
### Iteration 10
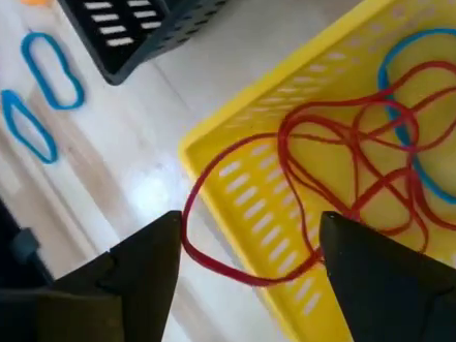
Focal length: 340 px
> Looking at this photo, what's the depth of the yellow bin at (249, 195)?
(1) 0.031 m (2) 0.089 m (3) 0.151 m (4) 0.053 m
3

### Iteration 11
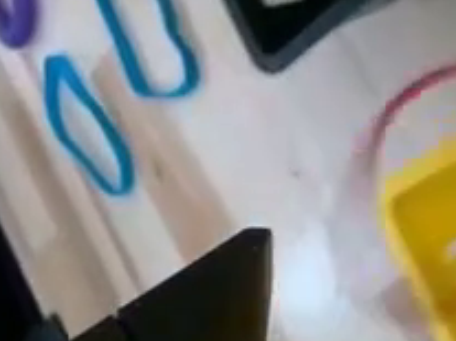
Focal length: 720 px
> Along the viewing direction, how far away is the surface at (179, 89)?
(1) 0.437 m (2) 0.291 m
2
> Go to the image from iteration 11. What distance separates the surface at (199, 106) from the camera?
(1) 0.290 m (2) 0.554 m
1
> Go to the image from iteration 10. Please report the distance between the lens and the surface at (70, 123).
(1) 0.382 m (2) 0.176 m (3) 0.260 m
3
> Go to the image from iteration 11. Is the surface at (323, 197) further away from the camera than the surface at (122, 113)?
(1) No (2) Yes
1
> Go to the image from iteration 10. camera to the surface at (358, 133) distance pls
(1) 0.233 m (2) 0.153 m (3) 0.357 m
2
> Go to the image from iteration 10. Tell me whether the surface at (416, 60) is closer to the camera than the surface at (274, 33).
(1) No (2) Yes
2
